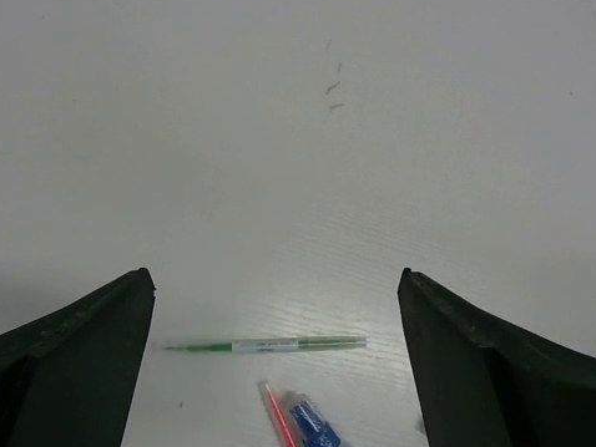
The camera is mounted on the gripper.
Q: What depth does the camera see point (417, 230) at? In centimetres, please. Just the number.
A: 40
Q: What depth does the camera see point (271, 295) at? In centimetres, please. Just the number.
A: 36
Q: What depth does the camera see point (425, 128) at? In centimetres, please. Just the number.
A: 42
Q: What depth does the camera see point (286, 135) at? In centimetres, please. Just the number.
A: 39
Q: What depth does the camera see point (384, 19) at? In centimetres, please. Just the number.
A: 44
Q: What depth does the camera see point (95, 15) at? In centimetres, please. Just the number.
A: 38
